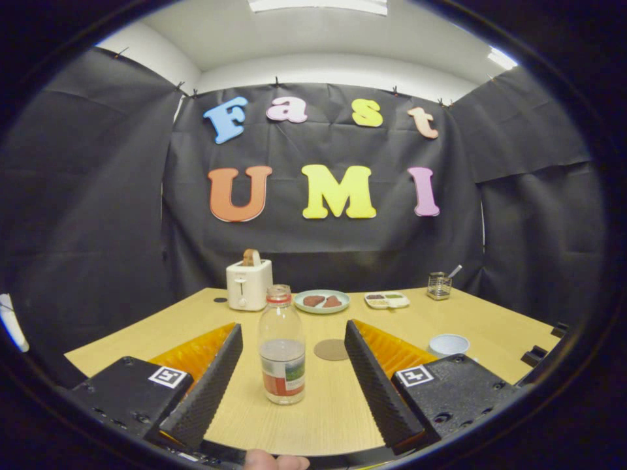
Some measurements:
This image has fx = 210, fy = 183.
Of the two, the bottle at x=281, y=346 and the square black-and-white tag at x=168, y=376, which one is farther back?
The bottle

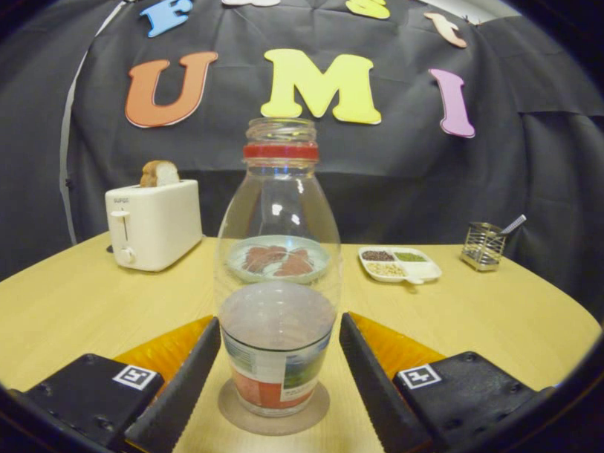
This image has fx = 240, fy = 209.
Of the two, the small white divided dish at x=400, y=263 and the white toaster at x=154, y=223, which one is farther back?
The small white divided dish

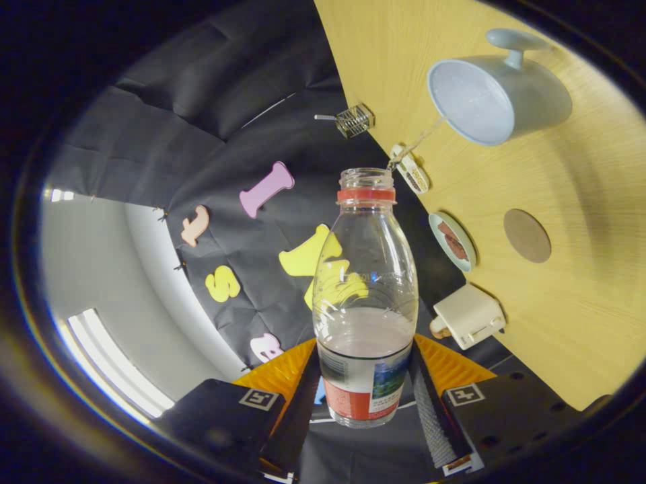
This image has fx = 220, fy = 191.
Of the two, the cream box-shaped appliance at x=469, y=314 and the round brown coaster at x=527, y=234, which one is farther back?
The cream box-shaped appliance

